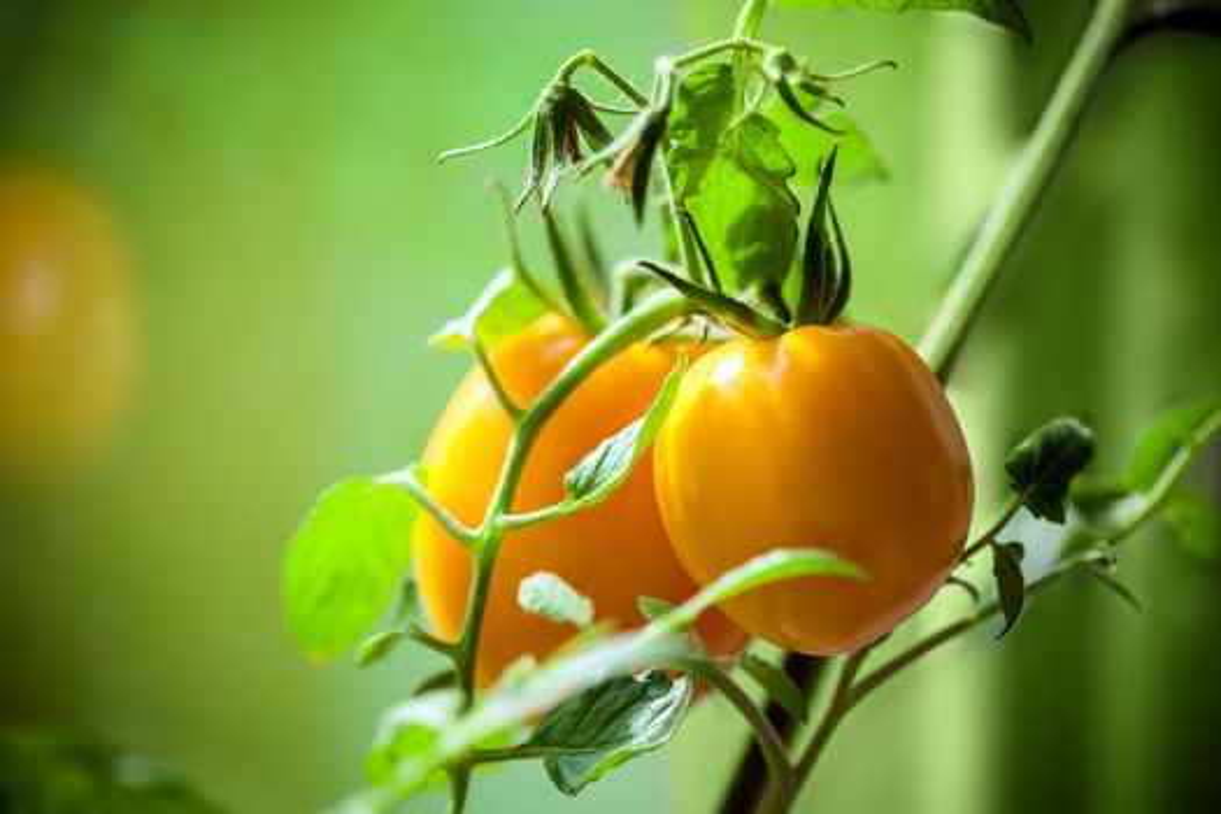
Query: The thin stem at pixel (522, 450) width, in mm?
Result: 4 millimeters.
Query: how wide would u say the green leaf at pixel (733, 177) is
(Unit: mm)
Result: 20 millimeters.
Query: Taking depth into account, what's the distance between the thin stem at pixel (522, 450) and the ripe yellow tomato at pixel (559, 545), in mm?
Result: 26 millimeters.
